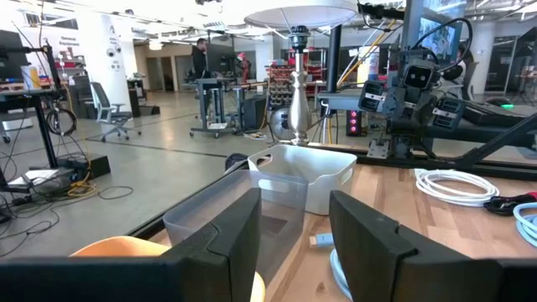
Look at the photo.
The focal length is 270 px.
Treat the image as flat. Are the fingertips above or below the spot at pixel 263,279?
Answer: The fingertips appear above the spot at pixel 263,279 in the image.
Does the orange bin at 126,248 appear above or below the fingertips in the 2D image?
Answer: In the 2D image, the orange bin at 126,248 is below the fingertips.
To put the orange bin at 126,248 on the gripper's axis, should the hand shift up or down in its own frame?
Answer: The gripper should go down.
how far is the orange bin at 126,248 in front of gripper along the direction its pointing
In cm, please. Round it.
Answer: Estimated 14 centimeters.
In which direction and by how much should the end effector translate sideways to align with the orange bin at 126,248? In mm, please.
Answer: Just about 165 millimeters left.
